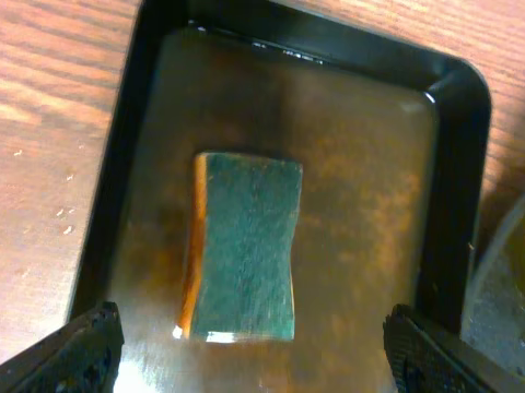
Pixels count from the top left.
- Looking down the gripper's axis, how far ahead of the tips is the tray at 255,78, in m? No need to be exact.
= 0.14
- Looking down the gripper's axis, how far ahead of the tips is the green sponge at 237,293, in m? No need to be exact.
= 0.06
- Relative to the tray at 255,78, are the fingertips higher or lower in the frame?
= lower
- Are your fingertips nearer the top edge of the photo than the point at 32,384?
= yes
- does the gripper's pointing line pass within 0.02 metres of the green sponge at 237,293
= no
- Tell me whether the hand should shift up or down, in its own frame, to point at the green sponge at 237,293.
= down
